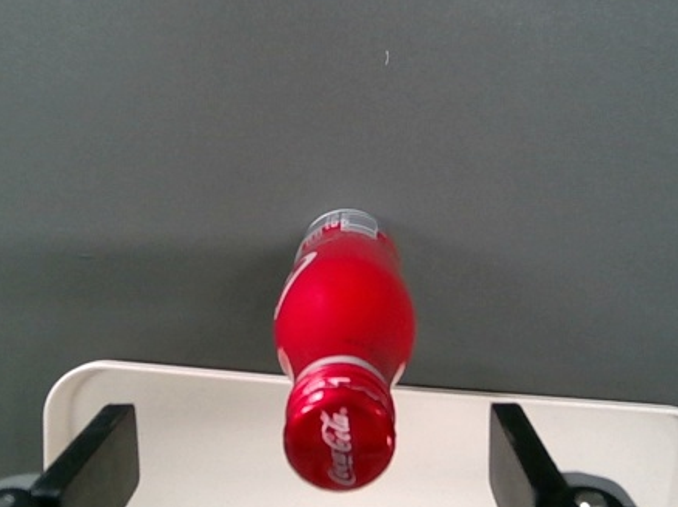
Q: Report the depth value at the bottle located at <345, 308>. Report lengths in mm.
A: About 175mm.
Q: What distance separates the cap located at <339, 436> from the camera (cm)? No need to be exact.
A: About 13cm.
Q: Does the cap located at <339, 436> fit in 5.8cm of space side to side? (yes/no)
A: Yes.
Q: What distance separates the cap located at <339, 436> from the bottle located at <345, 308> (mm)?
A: About 51mm.
